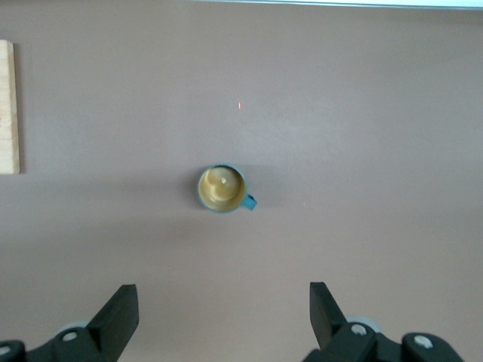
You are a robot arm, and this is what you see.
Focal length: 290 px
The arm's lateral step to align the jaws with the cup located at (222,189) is 0.026m to the left.
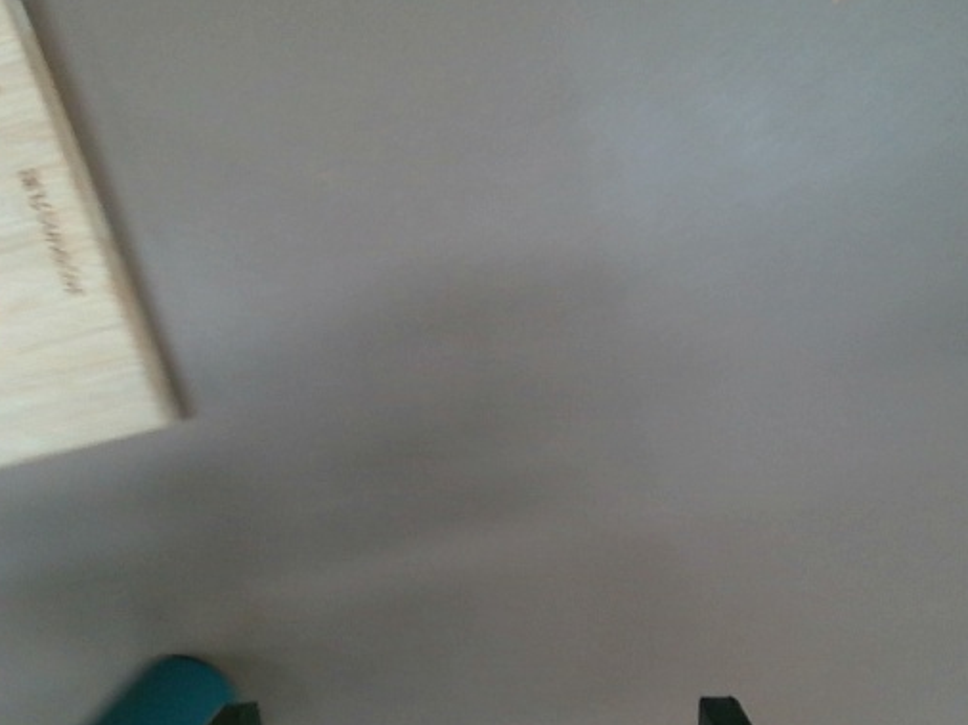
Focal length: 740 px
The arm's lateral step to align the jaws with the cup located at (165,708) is 0.211m to the left.
